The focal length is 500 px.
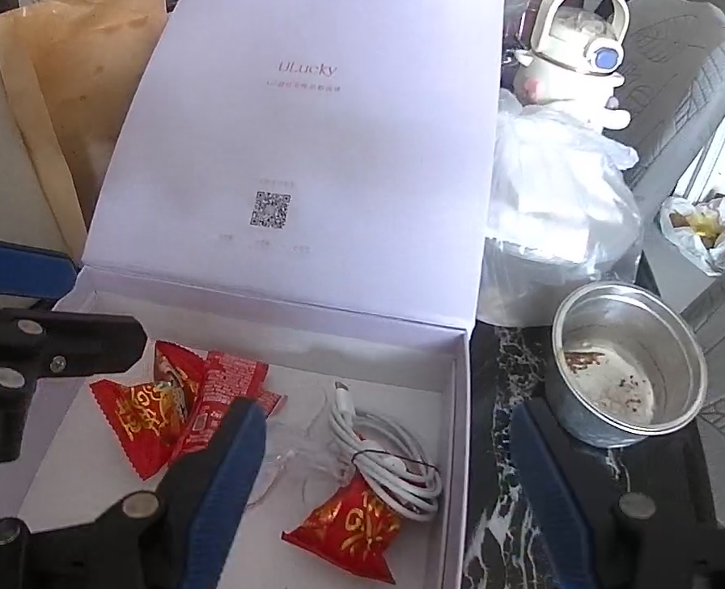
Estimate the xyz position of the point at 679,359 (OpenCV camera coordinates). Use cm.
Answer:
(18.5, 4.0, 24.9)

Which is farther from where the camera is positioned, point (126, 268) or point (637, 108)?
point (637, 108)

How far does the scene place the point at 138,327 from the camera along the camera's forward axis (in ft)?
0.472

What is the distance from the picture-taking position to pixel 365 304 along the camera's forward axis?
0.797 ft

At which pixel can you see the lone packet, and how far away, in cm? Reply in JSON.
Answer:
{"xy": [349, 525], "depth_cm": 19.6}

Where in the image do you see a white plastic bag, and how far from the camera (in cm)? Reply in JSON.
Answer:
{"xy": [552, 201], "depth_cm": 25.3}

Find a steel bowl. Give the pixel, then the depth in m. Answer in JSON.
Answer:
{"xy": [629, 371], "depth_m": 0.284}

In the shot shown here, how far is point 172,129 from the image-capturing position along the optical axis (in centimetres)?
26.6

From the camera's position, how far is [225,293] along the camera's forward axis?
9.87 inches

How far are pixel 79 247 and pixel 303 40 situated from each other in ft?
0.687

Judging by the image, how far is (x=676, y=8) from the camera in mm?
502

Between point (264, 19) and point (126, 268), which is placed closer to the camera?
point (126, 268)

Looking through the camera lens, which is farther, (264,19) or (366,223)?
(264,19)

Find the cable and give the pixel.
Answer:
(382, 452)

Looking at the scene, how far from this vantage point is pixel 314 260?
0.248 m

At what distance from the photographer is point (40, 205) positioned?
295 millimetres

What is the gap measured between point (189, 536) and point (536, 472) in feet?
0.218

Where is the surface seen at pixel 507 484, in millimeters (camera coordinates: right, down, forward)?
(75, 100, 241)

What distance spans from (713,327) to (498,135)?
27.6 cm

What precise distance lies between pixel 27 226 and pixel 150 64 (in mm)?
142

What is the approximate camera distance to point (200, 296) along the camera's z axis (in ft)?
0.840

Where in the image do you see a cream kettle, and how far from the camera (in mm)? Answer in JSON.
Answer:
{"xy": [576, 56], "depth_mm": 364}
